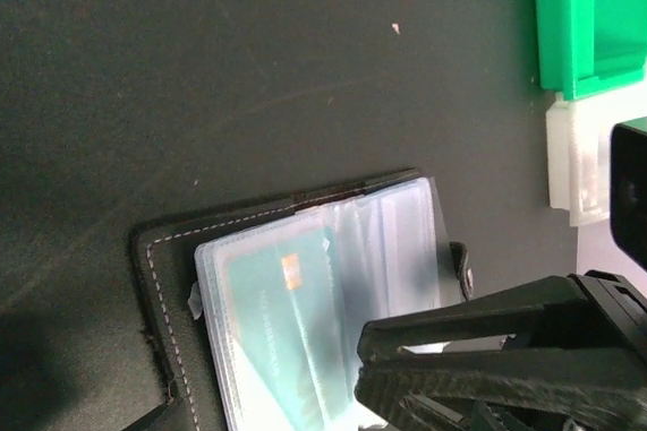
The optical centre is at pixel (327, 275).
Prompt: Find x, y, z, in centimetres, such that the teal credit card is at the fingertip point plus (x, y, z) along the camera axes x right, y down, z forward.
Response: (-1.4, -2.9, 4.3)

